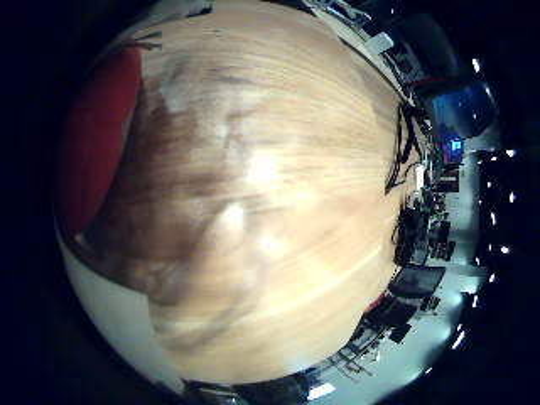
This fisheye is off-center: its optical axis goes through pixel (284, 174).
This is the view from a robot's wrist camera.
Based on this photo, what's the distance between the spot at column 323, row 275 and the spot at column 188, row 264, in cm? roughly 10.1 cm
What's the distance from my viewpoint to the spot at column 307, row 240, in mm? Maybe 83 mm.
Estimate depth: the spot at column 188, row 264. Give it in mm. I'd estimate 54 mm.
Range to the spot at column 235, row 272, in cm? Around 6.4 cm.
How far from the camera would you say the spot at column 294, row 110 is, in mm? Maybe 80 mm.
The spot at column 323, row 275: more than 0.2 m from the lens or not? No.
